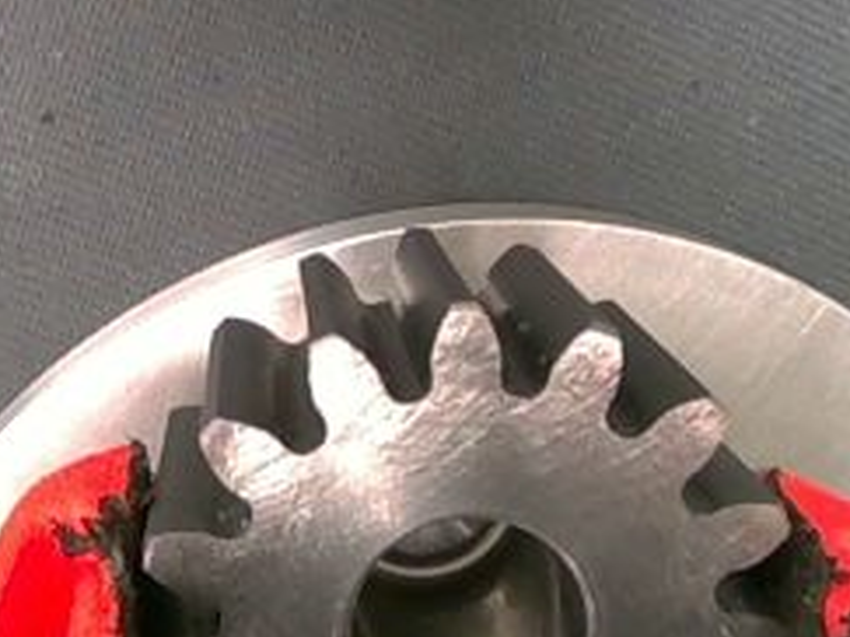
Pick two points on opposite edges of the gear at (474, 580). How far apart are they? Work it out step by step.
Physical span ≈ 3.7 cm
Opposite edges: (147, 571), (738, 588)
Span in the image = √((738 - 147)² + (588 - 571)²) = 591 px
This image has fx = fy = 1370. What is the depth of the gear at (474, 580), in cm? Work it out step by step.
Depth = focal length · physical span / span in the image = 1370 · 3.7 / 591 = 8.6 cm
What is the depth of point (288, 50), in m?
0.130
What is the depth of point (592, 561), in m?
0.084
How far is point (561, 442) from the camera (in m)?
0.082
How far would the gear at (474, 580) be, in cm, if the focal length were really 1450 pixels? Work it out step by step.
Depth = focal length · physical span / span in the image = 1450 · 3.7 / 591 = 9.1 cm
